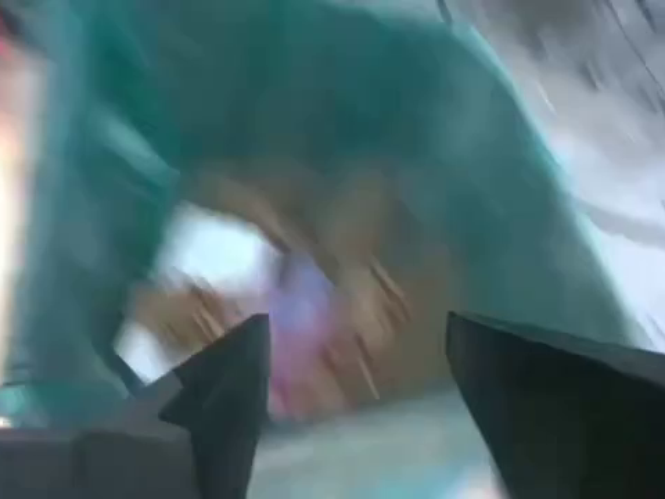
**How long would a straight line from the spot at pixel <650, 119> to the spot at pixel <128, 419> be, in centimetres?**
363.6 cm

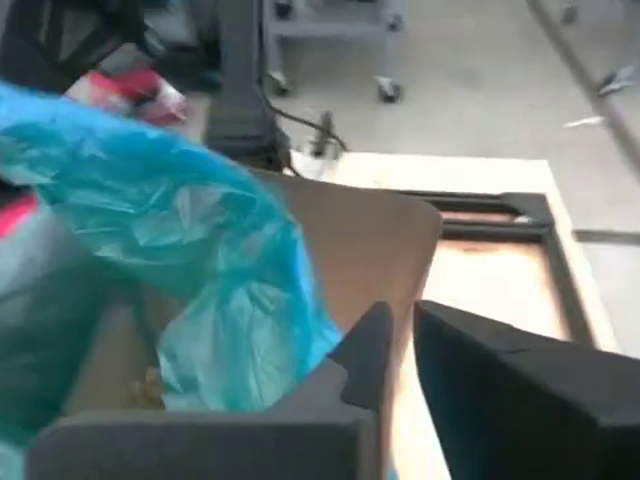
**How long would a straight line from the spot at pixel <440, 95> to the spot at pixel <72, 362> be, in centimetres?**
231.6 cm

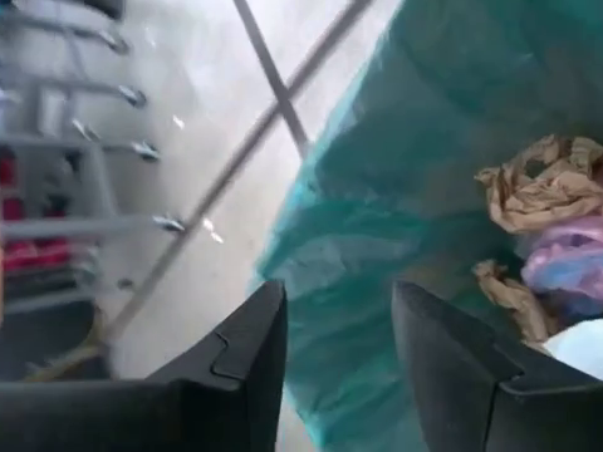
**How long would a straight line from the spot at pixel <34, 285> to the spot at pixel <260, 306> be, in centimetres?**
355.1 cm

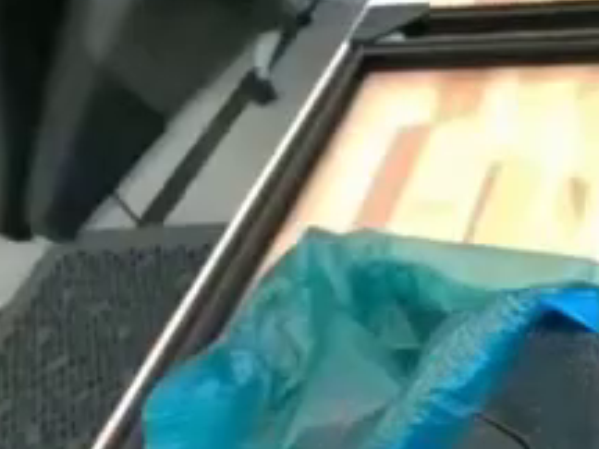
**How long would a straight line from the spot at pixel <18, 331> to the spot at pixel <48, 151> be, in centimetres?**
84.6 cm

